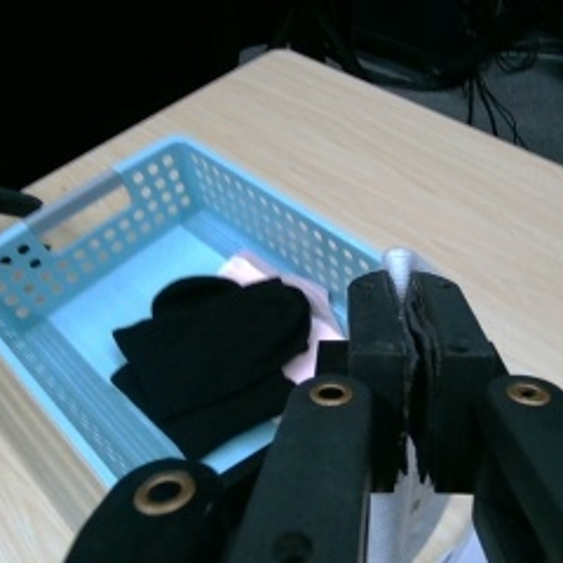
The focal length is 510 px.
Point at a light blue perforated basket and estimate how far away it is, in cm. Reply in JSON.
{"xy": [48, 292], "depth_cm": 41.7}
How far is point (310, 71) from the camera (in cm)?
66.1
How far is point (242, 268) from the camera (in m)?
0.440
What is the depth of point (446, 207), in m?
0.495
